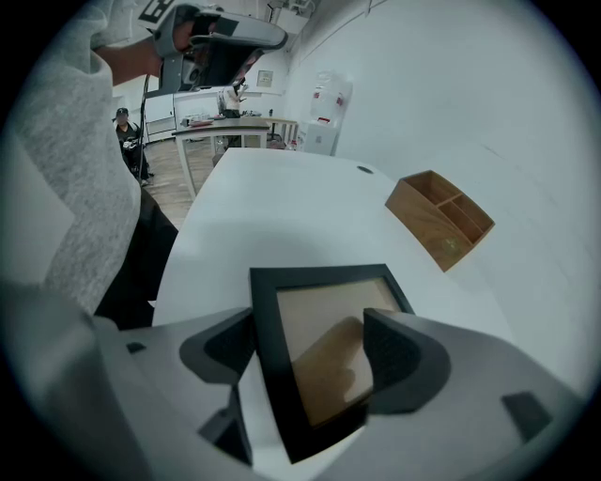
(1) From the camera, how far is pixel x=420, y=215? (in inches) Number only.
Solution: 8.7
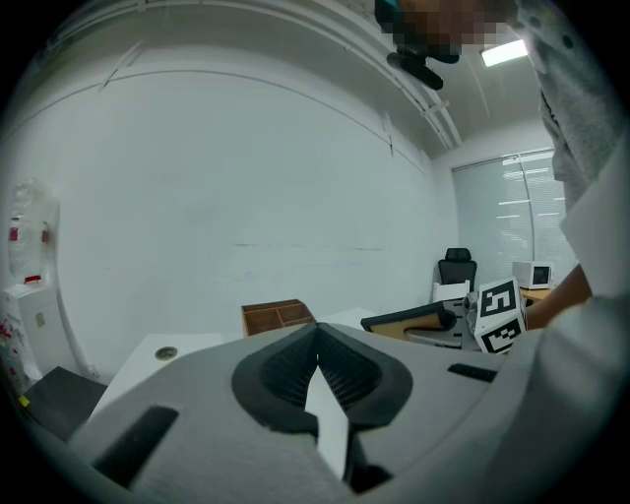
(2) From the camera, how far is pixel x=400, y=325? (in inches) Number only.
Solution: 8.9
